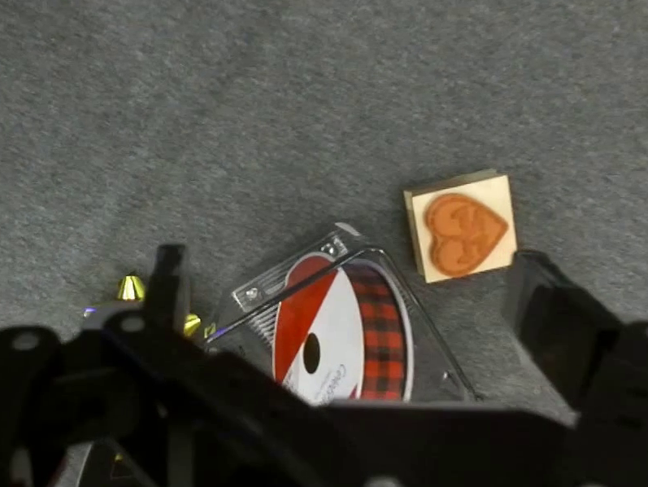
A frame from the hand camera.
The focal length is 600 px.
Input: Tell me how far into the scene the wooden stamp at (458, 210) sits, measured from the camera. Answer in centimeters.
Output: 32.0cm.
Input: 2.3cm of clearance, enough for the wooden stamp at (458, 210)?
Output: No
